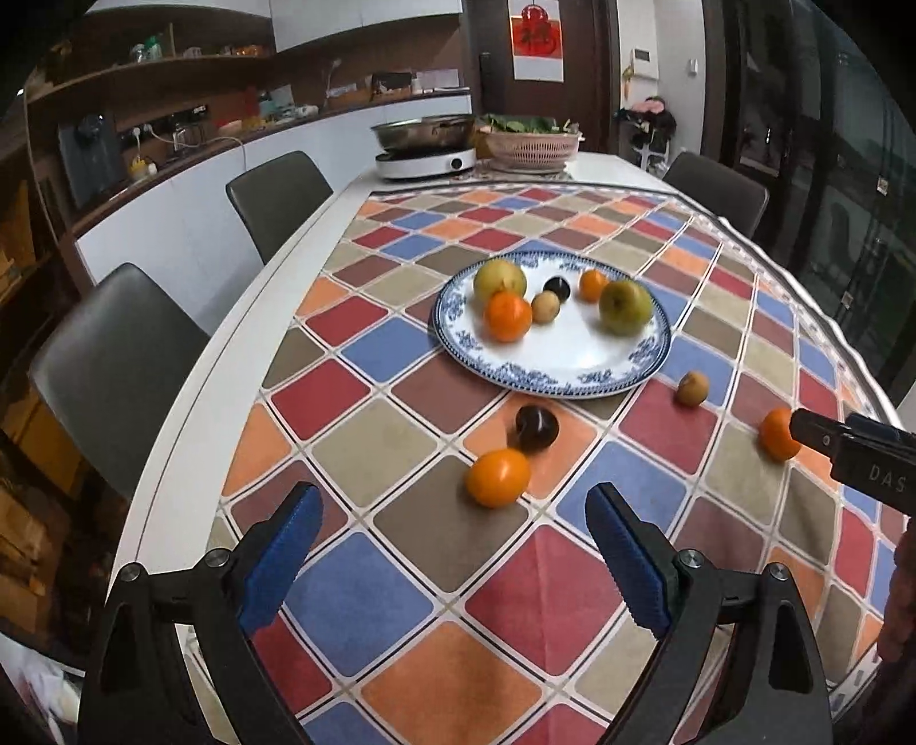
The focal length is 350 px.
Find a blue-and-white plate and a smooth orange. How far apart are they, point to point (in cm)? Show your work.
Blue-and-white plate: pixel (567, 358), depth: about 27.0 cm
Smooth orange: pixel (497, 479), depth: about 18.2 cm
Offset across the image: about 9.9 cm
Depth offset = 27.0 - 18.2 = 8.8 cm
Straight-line distance = sqrt(offset across the image^2 + depth offset^2) = sqrt(9.9^2 + 8.8^2) = 13.2 cm
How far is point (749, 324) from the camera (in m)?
0.292
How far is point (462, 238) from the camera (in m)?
0.448
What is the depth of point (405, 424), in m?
0.245
